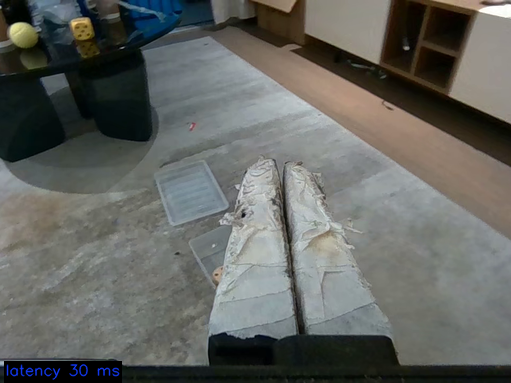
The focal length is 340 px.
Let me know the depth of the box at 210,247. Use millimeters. The z-distance from the camera to the box at 210,247 is 946 mm.
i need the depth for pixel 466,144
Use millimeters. Seen from the camera, pixel 466,144 lies at a depth of 1292 mm.
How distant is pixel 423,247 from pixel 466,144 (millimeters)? The estimated distance from pixel 423,247 to pixel 466,144 is 596 mm.
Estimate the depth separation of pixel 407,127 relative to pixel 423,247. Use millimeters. Pixel 407,127 is farther from the camera than pixel 423,247 by 467 mm.
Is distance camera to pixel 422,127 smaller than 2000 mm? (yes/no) Yes.
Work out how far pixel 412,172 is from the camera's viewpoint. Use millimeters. Judging by eye, pixel 412,172 is 1175 mm from the camera.
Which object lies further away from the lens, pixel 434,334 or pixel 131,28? Of pixel 434,334 and pixel 131,28, the one farther from the camera is pixel 131,28.
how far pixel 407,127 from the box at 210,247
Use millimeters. As the crow flies, pixel 407,127 to the box at 210,247 is 960 mm.
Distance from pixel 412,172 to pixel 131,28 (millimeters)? The real-world distance between pixel 131,28 and pixel 412,172 is approximately 1027 mm.
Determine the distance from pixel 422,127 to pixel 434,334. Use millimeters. Pixel 434,334 lies at a distance from pixel 422,127 of about 895 mm.
